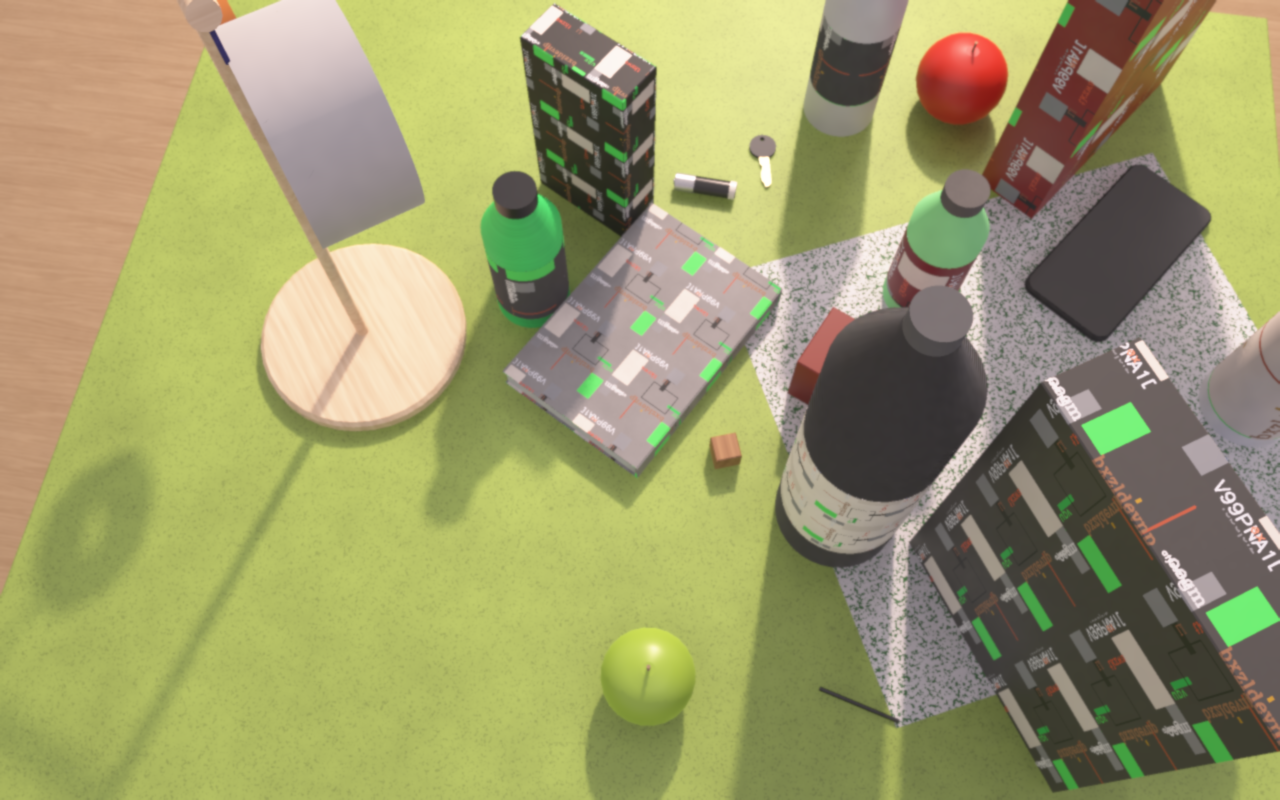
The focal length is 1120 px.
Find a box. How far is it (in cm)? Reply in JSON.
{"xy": [591, 118], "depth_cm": 78.4}
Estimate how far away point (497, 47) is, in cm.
97.7
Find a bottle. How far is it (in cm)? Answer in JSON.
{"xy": [525, 251], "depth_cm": 77.2}
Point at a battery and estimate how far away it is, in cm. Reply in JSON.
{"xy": [705, 185], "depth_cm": 90.7}
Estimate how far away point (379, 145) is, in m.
0.45
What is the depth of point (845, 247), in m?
0.90
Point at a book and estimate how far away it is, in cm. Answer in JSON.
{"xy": [643, 338], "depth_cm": 84.6}
